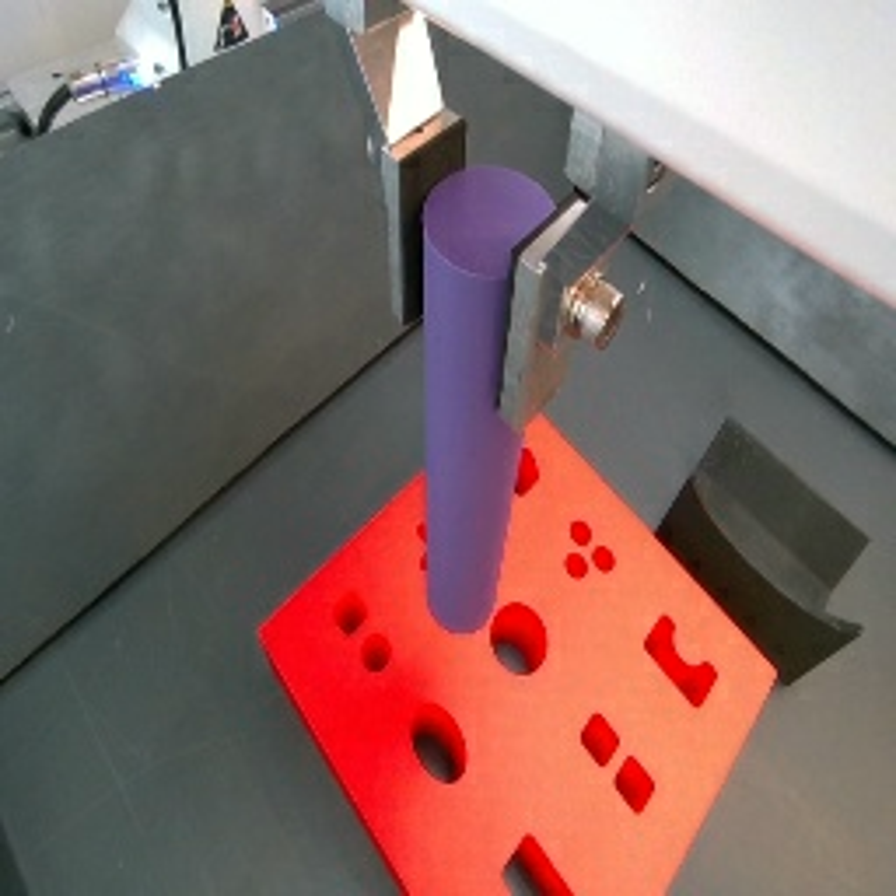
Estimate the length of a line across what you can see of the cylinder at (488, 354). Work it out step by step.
Real span ~ 15.3 cm
Edges: (488, 169), (488, 617)
Apparent span = 617 - 169 = 448 px
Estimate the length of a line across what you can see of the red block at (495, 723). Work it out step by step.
Real span ~ 22.9 cm
Edges: (374, 834), (672, 564)
Apparent span = sqrt((672 - 374)**2 + (834 - 564)**2) = 402 px
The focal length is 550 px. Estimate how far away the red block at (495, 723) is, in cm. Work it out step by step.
Distance from the camera = focal length * real span / apparent span = 550 * 22.9 / 402 = 31.3 cm
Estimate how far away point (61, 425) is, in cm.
35.7
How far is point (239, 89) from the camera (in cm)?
40.3
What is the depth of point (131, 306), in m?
0.37
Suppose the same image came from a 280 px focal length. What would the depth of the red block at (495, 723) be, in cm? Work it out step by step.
Distance from the camera = focal length * real span / apparent span = 280 * 22.9 / 402 = 16.0 cm
